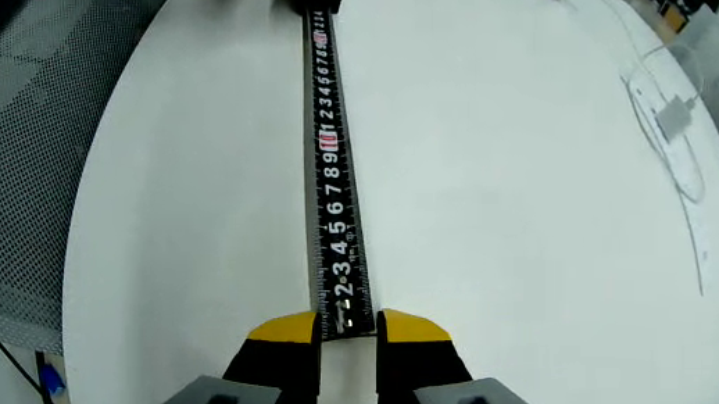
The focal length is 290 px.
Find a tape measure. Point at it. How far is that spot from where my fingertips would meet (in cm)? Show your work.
Where the fingertips would meet: pixel (358, 297), depth ≈ 12.5 cm
Tape measure: pixel (340, 292), depth ≈ 11.8 cm
Forward = object depth - fingertip depth = 11.8 - 12.5 = -0.7 cm
Right of the fingertips ≈ -0.8 cm
Down from the fingertips ≈ -0.7 cm
Distance = sqrt(forward^2 + right^2 + down^2) = sqrt((-0.7)^2 + (-0.8)^2 + (-0.7)^2) = 1.3 cm
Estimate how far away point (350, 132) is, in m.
0.176
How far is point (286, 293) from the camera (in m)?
0.133
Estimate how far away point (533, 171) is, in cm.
17.0
